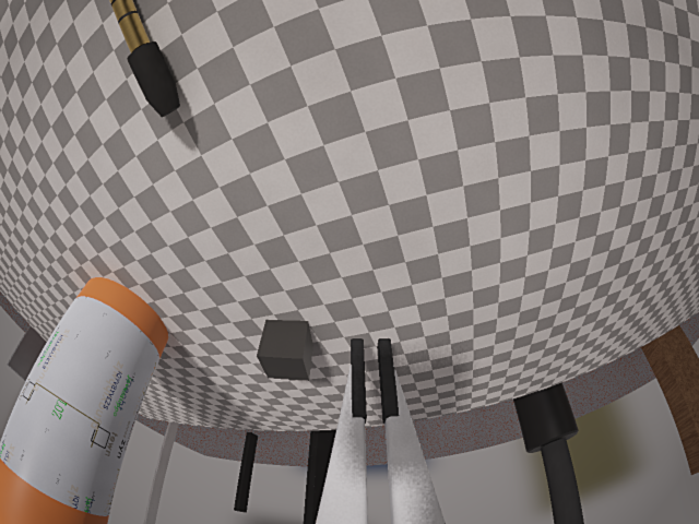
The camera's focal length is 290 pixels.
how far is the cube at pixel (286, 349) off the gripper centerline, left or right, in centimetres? Left by 3.5 cm
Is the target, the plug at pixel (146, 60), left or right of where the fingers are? Left
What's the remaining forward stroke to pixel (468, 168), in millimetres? 7 mm
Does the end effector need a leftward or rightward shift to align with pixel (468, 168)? Right
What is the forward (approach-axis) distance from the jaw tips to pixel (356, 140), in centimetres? 0.7 cm
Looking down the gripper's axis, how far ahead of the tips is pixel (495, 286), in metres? 0.009 m
